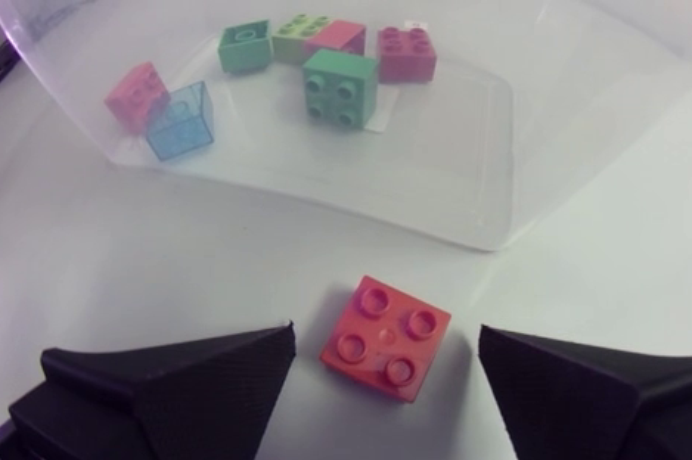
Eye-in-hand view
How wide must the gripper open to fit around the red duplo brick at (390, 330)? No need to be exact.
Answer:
Best guess: 31 mm.
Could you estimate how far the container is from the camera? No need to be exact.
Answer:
Roughly 152 mm.
